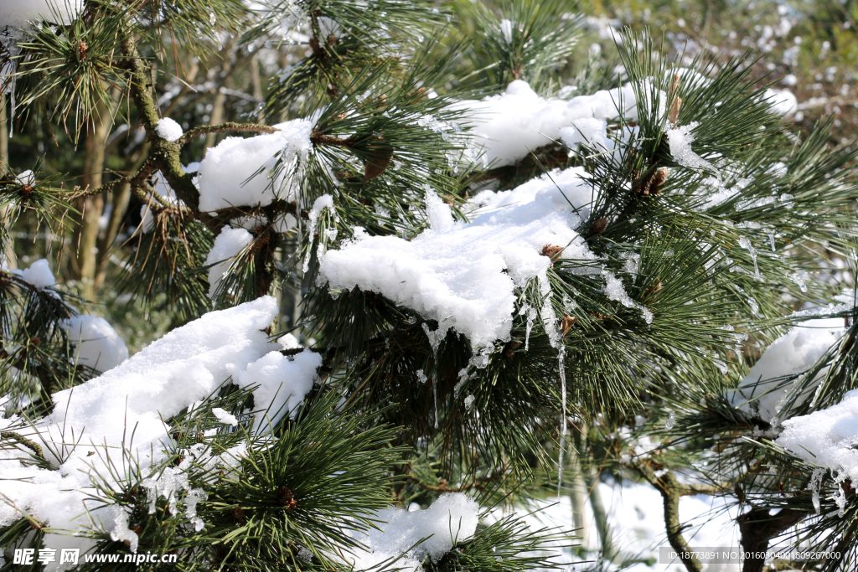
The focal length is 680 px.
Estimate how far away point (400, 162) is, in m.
0.723
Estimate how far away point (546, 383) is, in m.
0.657
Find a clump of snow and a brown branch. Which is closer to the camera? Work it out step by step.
Clump of snow: at (472, 255), depth ≈ 62.4 cm
Brown branch: at (149, 123), depth ≈ 82.9 cm
Comparison: 62.4 < 82.9
Closer: clump of snow
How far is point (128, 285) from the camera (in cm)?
98.9
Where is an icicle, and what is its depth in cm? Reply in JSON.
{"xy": [562, 416], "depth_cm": 63.5}
